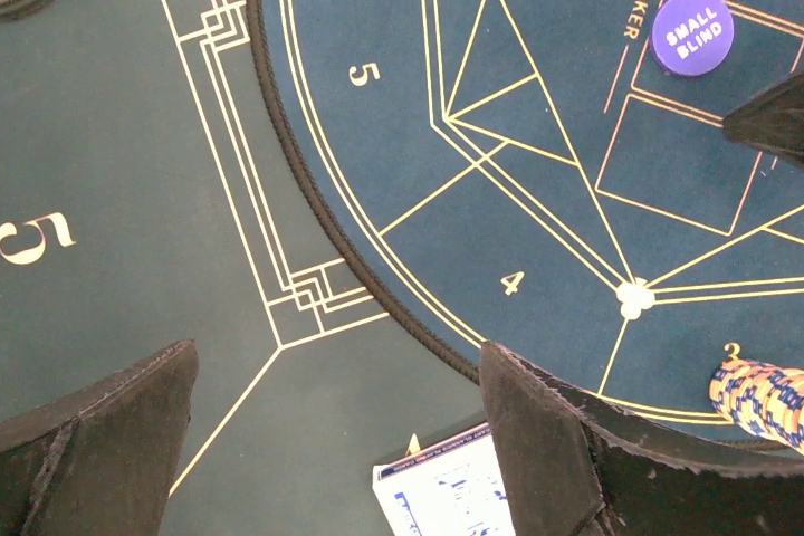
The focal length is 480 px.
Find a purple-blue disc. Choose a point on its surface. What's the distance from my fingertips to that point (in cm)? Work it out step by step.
Where the fingertips would meet: pixel (337, 351), depth: about 14.8 cm
Purple-blue disc: pixel (692, 27), depth: about 27.6 cm
Ahead = object depth - fingertip depth = 27.6 - 14.8 = 12.8 cm
Right of the fingertips: about 19.9 cm
Down from the fingertips: about -16.7 cm
Straight-line distance = sqrt(ahead^2 + right^2 + down^2) = sqrt(12.8^2 + 19.9^2 + (-16.7)^2) = 29.0 cm
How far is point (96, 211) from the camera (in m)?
0.28
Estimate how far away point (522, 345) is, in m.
0.29
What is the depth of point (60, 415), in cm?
8.7
